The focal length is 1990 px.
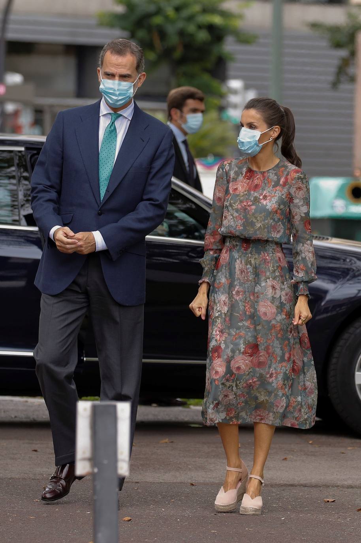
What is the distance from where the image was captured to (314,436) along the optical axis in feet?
40.8

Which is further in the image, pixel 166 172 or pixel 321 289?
pixel 321 289

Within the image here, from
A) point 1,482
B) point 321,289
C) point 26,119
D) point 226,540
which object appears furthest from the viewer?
point 26,119

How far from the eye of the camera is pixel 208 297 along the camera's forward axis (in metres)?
9.39

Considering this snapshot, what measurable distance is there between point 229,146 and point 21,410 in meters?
38.9

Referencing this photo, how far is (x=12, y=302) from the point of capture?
11148 millimetres

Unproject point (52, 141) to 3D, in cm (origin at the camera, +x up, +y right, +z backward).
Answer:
(56, -56, -863)

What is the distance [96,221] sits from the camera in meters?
8.54

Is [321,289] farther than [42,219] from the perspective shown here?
Yes

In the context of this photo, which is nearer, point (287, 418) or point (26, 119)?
point (287, 418)

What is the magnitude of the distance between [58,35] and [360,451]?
5010cm

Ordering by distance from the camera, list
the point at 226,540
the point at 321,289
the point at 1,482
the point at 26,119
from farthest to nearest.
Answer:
the point at 26,119
the point at 321,289
the point at 1,482
the point at 226,540

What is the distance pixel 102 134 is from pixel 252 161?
69cm

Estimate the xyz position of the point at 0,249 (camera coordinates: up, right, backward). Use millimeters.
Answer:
(126, -1016, -11211)

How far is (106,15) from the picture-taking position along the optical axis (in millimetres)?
54031

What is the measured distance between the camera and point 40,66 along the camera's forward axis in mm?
61031

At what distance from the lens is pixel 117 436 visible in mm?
5062

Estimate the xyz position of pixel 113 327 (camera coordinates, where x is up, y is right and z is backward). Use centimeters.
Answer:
(-24, -29, -871)

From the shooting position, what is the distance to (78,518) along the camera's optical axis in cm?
831

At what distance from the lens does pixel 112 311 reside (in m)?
8.65

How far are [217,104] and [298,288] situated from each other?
4416cm

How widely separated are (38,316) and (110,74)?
2854mm

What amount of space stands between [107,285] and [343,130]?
5776 cm
